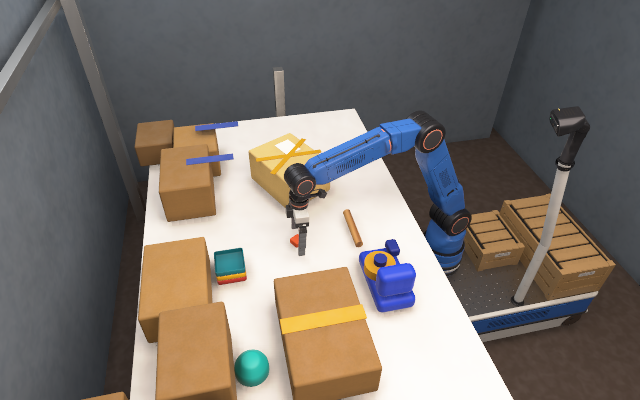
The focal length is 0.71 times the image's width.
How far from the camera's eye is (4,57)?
1.565 metres

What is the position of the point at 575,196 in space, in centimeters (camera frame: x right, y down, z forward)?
(162.5, -2.2, 292.8)

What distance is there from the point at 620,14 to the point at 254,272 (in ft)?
7.646

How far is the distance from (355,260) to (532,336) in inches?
48.04

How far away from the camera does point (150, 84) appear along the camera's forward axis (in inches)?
108.03

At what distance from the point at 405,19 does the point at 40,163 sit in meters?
2.154

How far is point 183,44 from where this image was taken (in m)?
2.634

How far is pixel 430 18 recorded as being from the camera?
9.394 ft

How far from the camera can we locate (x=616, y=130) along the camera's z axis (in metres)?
2.547

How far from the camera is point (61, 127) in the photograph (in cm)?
200.4

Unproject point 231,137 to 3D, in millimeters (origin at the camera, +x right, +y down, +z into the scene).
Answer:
(-431, -304, 2240)

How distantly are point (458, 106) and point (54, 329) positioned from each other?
111.85 inches

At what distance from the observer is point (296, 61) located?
9.360 ft

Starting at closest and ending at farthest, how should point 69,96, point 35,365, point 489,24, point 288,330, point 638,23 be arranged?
point 288,330 → point 35,365 → point 69,96 → point 638,23 → point 489,24

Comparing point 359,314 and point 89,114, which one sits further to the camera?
point 89,114

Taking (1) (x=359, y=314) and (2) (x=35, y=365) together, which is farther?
(2) (x=35, y=365)

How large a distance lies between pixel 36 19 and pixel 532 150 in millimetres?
3037

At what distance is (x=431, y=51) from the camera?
3015 millimetres

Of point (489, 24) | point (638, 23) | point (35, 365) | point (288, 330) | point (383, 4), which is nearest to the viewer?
point (288, 330)

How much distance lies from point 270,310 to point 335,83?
190.5 centimetres

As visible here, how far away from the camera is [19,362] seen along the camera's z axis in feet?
4.538

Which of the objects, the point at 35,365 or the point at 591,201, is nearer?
the point at 35,365

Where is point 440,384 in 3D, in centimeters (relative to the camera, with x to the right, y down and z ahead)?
(34.3, 52.6, 131.3)
